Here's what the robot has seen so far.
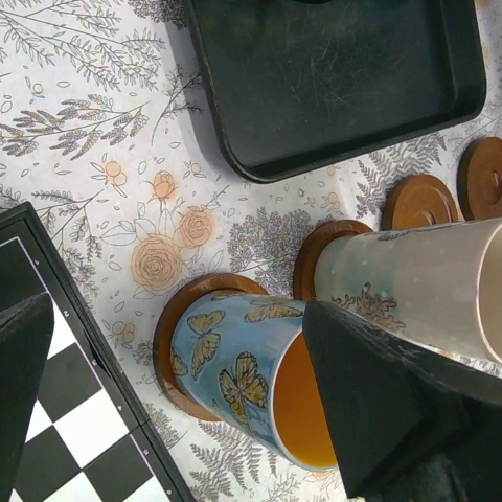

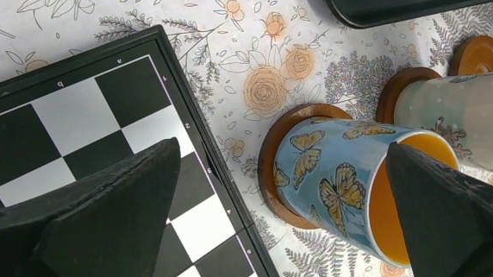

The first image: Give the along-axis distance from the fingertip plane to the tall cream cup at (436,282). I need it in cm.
8.2
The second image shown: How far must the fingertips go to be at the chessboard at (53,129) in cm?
15.0
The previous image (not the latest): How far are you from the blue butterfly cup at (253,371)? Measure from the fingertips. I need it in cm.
9.3
